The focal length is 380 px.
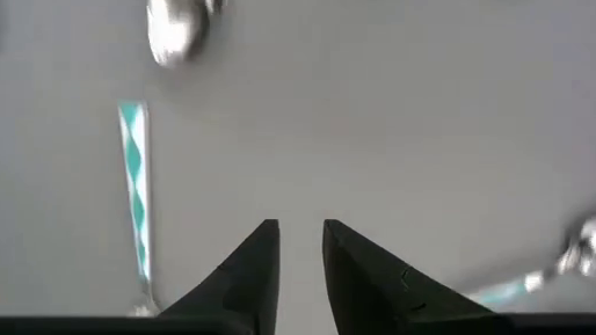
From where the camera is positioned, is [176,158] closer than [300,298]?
Yes

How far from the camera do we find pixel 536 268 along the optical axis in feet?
0.755

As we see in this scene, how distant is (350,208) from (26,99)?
0.217 m

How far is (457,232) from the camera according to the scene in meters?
0.229

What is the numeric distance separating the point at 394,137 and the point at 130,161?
0.158m

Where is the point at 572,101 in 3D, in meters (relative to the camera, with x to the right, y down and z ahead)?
(0.140, -0.034, 0.201)

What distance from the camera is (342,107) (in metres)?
0.213

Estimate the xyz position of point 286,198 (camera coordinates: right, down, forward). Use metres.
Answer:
(-0.007, 0.019, 0.233)

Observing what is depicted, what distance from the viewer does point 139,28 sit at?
0.687 ft

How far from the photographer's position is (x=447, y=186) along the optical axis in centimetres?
22.1

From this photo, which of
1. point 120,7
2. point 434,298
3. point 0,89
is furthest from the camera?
point 0,89

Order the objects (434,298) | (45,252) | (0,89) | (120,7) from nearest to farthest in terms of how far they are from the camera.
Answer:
1. (434,298)
2. (120,7)
3. (0,89)
4. (45,252)

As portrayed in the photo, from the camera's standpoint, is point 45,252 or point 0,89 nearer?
point 0,89

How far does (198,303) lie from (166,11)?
0.168 metres

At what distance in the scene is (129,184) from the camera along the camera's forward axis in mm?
231

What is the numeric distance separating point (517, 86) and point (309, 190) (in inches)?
4.86

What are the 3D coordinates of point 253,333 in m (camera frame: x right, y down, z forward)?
(-0.006, 0.022, 0.050)

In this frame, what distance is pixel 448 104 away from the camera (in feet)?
0.680

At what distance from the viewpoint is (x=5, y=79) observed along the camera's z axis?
0.227 m

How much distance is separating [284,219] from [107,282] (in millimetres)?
145

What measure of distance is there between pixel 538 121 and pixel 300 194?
0.438 ft

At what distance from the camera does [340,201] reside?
230mm

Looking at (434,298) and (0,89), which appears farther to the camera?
(0,89)
